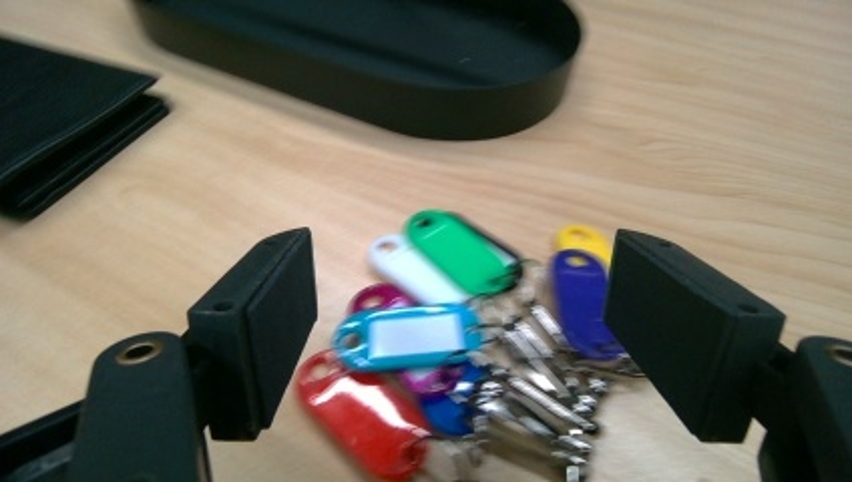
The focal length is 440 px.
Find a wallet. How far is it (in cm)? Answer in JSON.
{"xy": [79, 107], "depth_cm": 19.7}
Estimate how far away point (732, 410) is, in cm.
7.0
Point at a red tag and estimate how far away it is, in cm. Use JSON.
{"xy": [374, 422], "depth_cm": 12.6}
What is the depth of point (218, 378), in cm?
6.9
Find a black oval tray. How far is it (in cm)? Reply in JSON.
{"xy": [445, 69], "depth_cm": 26.0}
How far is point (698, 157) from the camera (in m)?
0.22
